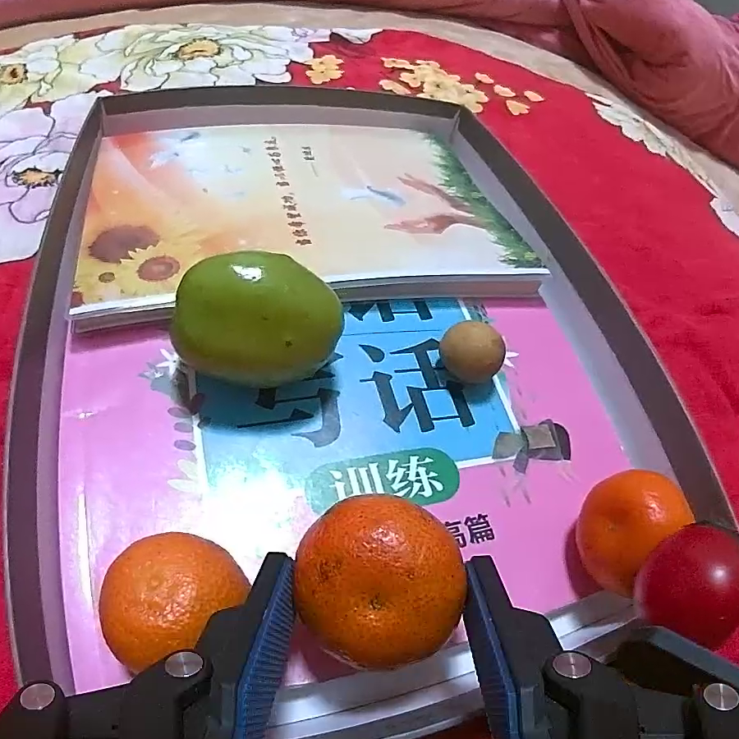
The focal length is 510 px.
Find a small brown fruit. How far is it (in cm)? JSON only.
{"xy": [472, 352], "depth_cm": 17.6}
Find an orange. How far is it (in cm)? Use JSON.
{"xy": [381, 599], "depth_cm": 10.1}
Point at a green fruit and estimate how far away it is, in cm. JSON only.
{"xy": [258, 317], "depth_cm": 13.9}
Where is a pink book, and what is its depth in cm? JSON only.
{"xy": [114, 451], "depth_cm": 14.3}
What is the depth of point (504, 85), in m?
0.341
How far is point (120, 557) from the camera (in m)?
0.106
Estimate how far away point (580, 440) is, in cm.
19.2
